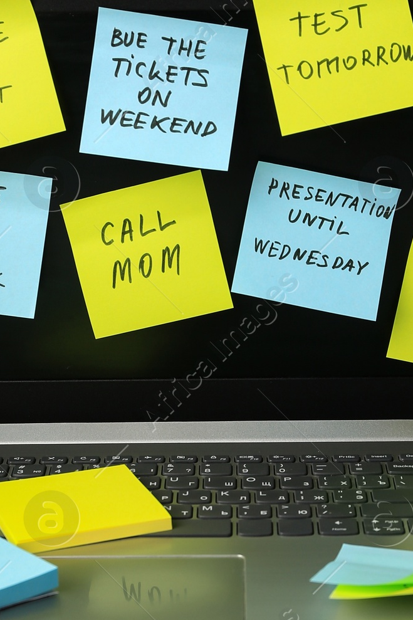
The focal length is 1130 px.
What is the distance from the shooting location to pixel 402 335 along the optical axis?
85 cm

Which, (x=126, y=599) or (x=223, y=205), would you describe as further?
(x=223, y=205)

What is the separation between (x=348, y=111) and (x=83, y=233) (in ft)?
0.70

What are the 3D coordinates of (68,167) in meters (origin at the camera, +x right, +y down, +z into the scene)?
(-0.10, -0.10, 0.83)

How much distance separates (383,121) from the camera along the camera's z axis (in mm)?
823

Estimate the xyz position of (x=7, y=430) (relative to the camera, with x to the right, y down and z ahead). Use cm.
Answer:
(-15, 9, 84)

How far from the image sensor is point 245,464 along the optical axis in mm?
790

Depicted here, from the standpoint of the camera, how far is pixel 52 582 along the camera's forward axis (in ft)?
2.07

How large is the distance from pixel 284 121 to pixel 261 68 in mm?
41

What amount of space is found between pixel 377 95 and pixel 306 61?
6 cm

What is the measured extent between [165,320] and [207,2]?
0.76 ft

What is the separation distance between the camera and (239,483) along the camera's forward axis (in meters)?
0.76

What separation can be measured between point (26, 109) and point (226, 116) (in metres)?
0.14

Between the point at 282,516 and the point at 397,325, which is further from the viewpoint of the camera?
the point at 397,325

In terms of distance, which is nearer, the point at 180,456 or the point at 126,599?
the point at 126,599

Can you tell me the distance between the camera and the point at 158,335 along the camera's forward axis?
0.85 m

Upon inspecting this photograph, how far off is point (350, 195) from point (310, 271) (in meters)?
0.06

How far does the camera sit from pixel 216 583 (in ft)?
2.12

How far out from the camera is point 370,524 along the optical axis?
706 millimetres

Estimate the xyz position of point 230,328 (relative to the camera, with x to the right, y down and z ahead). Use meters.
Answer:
(0.02, 0.01, 0.85)

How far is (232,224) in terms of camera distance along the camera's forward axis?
841 millimetres
